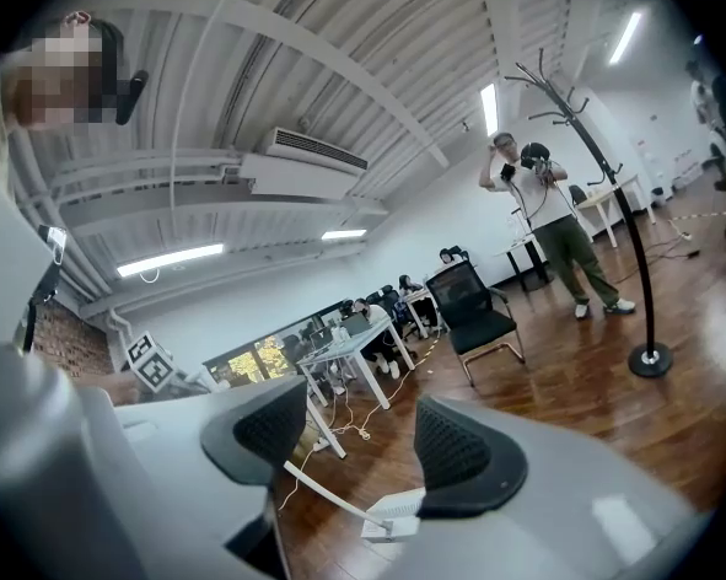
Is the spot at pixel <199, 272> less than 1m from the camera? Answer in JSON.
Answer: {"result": false}
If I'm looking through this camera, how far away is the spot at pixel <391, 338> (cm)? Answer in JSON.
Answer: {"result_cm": 234.1}
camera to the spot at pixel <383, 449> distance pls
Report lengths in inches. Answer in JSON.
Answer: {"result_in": 45.7}
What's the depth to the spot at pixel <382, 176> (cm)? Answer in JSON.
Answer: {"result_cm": 307.6}
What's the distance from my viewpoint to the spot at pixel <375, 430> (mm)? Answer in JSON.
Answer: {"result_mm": 1420}
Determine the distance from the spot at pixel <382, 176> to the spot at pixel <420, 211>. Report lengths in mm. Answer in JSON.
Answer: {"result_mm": 1196}
